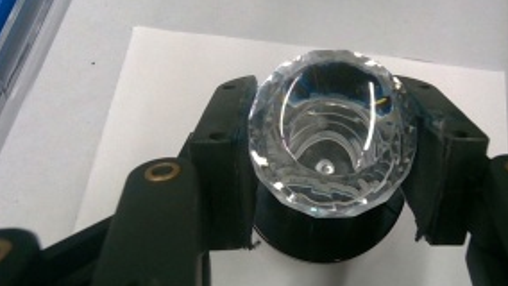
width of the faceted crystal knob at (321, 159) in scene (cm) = 3.7
